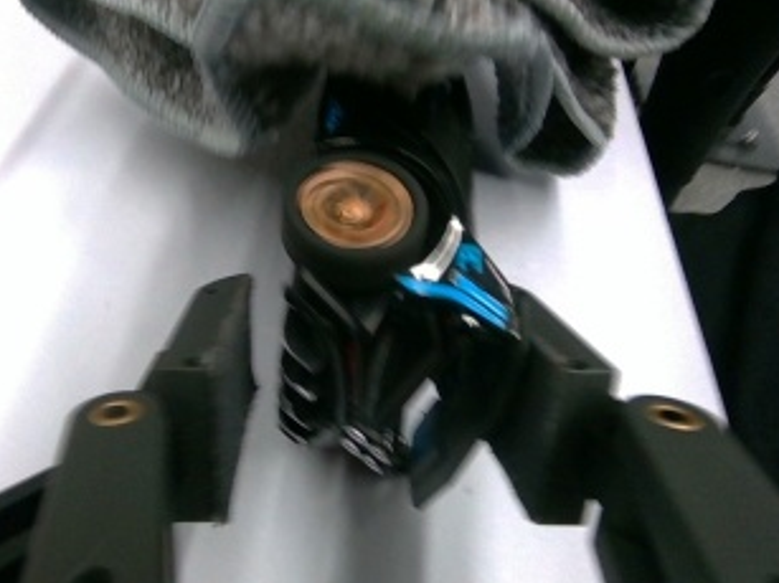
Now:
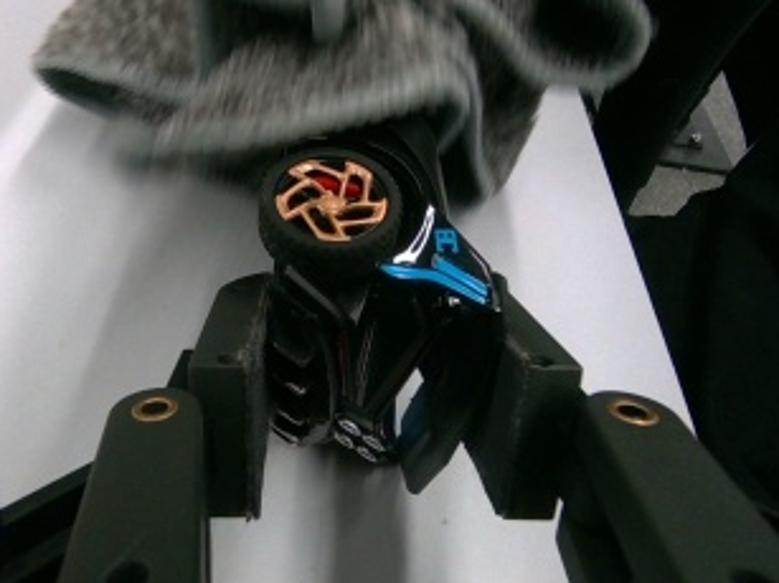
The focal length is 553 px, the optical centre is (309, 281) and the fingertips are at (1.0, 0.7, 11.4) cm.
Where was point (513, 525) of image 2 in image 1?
[544, 531]
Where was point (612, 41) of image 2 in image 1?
[671, 9]
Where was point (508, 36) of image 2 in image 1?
[570, 12]
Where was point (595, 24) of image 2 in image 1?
out of view
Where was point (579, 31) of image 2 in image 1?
[633, 4]
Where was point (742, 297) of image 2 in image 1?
out of view
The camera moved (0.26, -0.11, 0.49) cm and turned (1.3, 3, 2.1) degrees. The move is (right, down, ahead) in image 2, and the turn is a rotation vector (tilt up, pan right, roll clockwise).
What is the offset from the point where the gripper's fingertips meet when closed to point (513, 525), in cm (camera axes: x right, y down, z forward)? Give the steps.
In image 1: (544, 531)
Lens distortion: too large to triangulate
Depth: about 12.2 cm
Right of the camera = (x - centre x) * depth / focal length = (513 - 309) * 12.2 / 553 = 4.5 cm
Down from the camera = (y - centre y) * depth / focal length = (525 - 281) * 12.2 / 553 = 5.4 cm
From the fingertips = (right, down, depth) - fingertips = (4.5, 5.4, 12.2) - (1.0, 0.7, 11.4) = (3.5, 4.7, 0.8) cm
Between the fingers? no
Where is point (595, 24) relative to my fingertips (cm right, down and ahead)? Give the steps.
In image 1: out of view, so can't triangulate
Depth: about 13.0 cm
Right of the camera = (x - centre x) * depth / focal length = (595 - 309) * 13.0 / 553 = 6.7 cm
Down from the camera = (y - centre y) * depth / focal length = (24 - 281) * 13.0 / 553 = -6.0 cm
From the fingertips = (right, down, depth) - fingertips = (6.7, -6.0, 13.0) - (1.0, 0.7, 11.4) = (5.7, -6.7, 1.6) cm
Between the fingers? no
